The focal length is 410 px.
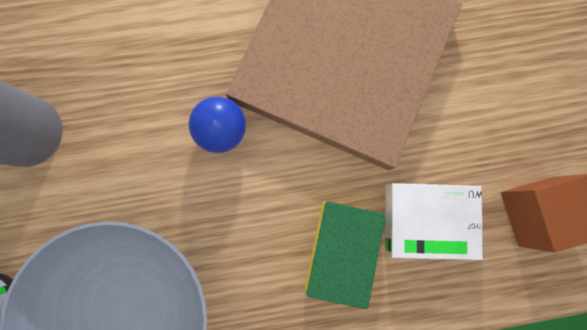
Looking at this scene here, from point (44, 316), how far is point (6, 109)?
0.648ft

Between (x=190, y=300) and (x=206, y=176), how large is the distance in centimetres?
12.6

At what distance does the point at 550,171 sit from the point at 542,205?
8.7 centimetres

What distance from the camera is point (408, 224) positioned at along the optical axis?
411 millimetres

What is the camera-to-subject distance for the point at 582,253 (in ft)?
1.46

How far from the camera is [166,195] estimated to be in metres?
0.43

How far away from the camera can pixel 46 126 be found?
40.6 centimetres

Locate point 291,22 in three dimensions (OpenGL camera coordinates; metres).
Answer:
(-0.002, 0.147, -0.425)

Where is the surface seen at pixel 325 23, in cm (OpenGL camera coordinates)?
(3.4, 14.7, -42.7)

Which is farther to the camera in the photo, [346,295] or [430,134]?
[430,134]

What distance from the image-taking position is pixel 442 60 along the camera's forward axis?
459 mm

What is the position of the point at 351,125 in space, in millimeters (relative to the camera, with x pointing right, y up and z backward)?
(59, 40, -417)

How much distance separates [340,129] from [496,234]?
0.21m

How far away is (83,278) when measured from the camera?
413 millimetres

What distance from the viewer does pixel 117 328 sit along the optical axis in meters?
0.41

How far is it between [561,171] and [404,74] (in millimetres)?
207

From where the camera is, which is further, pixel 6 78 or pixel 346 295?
pixel 6 78

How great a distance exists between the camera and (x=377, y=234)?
0.41 m

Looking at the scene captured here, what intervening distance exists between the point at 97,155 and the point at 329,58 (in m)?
0.26

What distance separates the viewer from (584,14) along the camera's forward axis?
0.47 metres
